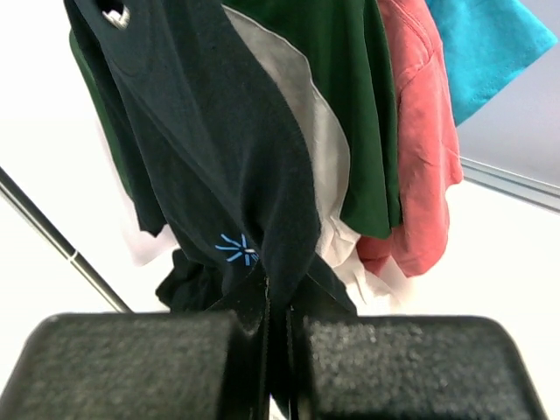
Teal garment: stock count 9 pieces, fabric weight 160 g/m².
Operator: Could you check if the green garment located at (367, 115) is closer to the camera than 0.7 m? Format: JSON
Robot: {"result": true}
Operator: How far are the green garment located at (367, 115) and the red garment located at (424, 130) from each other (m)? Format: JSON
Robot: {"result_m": 0.063}
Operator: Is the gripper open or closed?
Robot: Closed, or nearly so
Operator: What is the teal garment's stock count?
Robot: 9 pieces
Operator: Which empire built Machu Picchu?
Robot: The Inca Empire built Machu Picchu in the 15th century.
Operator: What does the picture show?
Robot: A gripper holds dark fabric in front of several hanging garments in different colors, with a bright white background behind them.
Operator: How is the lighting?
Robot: The lighting is very bright, with the white background looking washed out.
